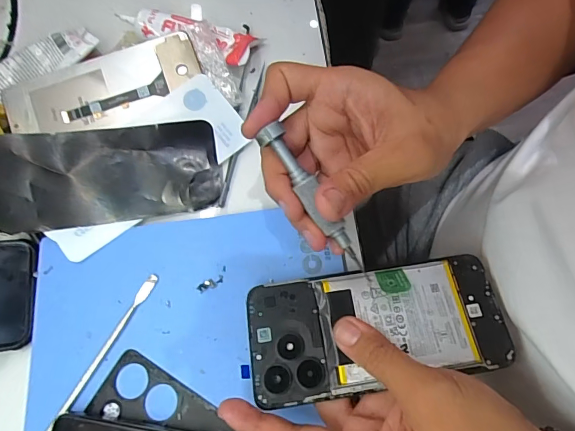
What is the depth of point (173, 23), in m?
0.352
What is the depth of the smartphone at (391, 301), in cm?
26.1
